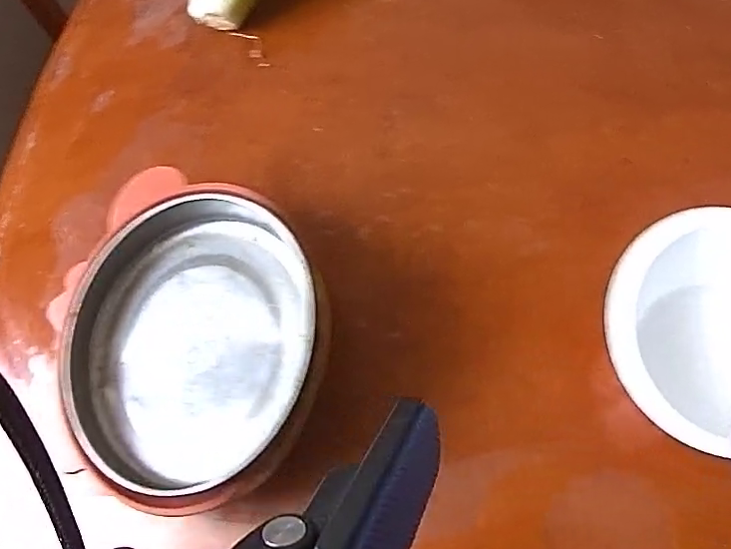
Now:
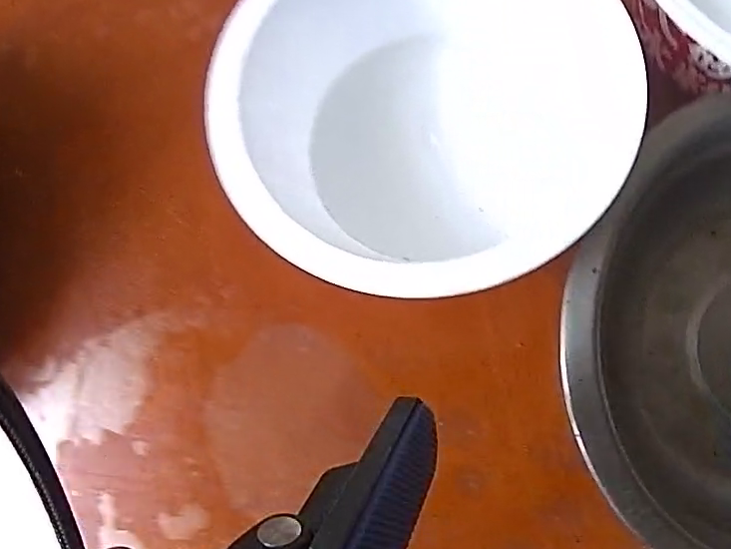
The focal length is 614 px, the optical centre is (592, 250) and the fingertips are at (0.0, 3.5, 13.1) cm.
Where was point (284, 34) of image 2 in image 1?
[645, 287]
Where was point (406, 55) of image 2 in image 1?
[691, 298]
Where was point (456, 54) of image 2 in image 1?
[722, 303]
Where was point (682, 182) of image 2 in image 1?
out of view
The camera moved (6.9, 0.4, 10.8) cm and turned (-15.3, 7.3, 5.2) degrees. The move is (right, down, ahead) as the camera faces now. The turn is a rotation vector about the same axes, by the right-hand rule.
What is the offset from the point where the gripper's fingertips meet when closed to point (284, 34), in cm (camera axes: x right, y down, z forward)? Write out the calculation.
In image 1: (645, 287)
Lens distortion: too large to triangulate
Depth by eye ≈ 13.9 cm
Right of the camera ≈ -8.1 cm
Down from the camera ≈ -5.7 cm
Offset = (right, down, depth) − fingertips = (-8.1, -5.7, 13.9) − (0.0, 3.5, 13.1) = (-8.1, -9.2, 0.8) cm
Would the fingertips close on that exact spot? no
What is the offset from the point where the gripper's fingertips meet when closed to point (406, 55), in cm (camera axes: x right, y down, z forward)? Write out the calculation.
In image 1: (691, 298)
Lens distortion: too large to triangulate
Depth by eye ≈ 18.2 cm
Right of the camera ≈ -5.9 cm
Down from the camera ≈ -6.2 cm
Offset = (right, down, depth) − fingertips = (-5.9, -6.2, 18.2) − (0.0, 3.5, 13.1) = (-5.9, -9.7, 5.1) cm
Would the fingertips close on that exact spot? no
